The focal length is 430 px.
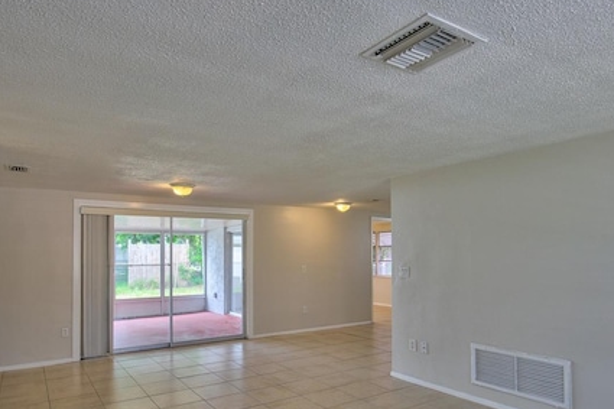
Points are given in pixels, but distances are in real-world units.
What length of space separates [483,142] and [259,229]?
444cm

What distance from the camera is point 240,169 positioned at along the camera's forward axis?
4439 mm

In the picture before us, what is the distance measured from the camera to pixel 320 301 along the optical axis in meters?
7.82

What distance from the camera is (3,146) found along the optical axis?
346 cm

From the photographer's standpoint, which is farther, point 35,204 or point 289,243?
point 289,243

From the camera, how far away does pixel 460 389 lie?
411 cm

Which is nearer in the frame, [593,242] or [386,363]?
[593,242]

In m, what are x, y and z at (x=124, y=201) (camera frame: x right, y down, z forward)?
(-2.61, -0.03, 6.08)

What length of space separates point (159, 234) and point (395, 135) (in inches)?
204

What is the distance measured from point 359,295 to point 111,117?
6434 millimetres

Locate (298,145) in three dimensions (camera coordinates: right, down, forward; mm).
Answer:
(-73, -471, 3528)

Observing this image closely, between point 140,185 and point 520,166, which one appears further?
point 140,185

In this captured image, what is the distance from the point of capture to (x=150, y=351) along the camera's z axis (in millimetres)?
6061

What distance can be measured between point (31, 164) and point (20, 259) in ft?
6.12

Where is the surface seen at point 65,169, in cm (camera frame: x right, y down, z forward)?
(-247, -35, 437)

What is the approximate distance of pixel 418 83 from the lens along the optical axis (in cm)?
233

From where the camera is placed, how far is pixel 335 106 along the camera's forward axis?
8.72 feet

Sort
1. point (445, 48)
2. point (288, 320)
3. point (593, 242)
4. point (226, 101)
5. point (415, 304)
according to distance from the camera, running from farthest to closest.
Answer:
point (288, 320), point (415, 304), point (593, 242), point (226, 101), point (445, 48)

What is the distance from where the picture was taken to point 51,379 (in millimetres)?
4662

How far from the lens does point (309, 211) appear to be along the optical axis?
7882mm

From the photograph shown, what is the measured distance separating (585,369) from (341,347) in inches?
142

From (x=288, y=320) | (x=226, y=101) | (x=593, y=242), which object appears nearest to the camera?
(x=226, y=101)

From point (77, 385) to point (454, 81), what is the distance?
4.73 metres
